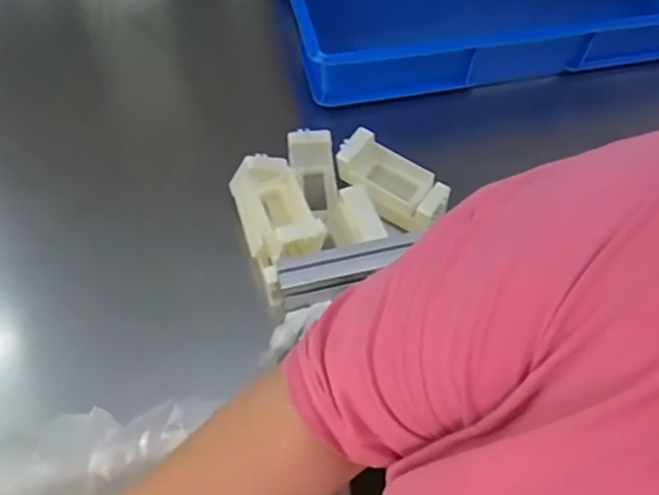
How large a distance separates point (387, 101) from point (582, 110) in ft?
1.09

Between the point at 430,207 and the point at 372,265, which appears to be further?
the point at 430,207

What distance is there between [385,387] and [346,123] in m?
0.60

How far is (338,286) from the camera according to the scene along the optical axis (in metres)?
0.55

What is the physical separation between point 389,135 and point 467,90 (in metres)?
0.13

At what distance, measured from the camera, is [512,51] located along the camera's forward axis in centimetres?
77.8

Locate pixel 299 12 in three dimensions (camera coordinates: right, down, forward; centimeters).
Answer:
(-4.0, -31.1, 78.8)

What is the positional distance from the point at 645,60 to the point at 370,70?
16.93 inches

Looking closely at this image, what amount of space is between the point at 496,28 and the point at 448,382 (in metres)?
1.11

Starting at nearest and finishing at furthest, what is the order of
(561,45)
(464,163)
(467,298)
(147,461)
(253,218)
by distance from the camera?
(467,298)
(147,461)
(253,218)
(561,45)
(464,163)

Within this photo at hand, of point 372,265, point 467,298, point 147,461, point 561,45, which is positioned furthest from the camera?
point 561,45

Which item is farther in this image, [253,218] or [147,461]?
[253,218]

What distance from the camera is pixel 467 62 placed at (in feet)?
2.58

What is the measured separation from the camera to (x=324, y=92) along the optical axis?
31.56 inches

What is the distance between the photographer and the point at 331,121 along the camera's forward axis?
0.84m

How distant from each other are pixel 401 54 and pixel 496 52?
13.6 centimetres

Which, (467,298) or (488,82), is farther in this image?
(488,82)

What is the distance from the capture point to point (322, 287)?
0.54 meters

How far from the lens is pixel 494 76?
822 millimetres

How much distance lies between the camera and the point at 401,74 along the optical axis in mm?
785

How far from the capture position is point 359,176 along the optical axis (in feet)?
2.36

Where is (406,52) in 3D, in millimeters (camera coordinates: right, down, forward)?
(97, -246, 743)

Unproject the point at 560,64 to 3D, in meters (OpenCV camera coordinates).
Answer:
(0.330, -0.261, 0.826)
